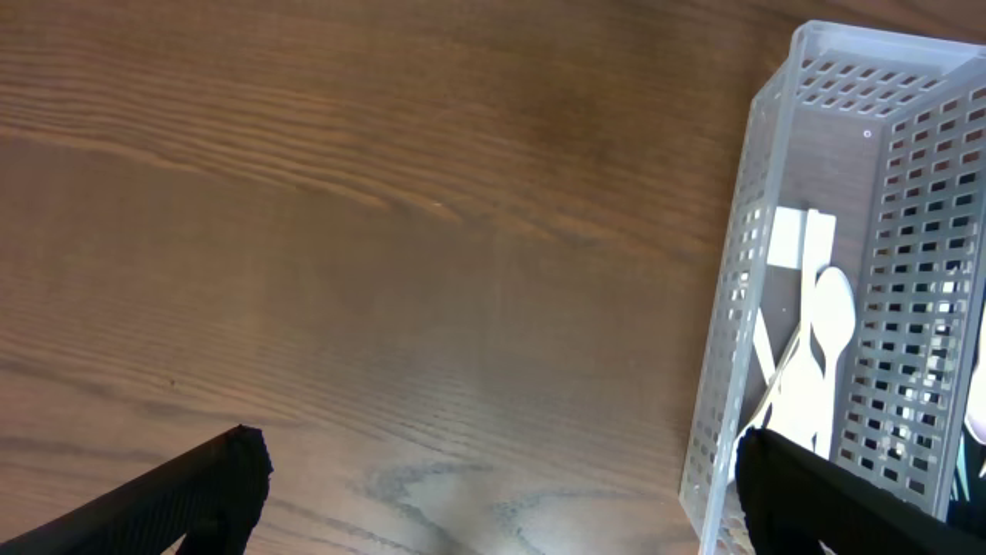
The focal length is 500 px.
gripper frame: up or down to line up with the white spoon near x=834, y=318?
Go down.
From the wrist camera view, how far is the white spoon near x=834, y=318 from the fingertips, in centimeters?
Close to 37.0cm.
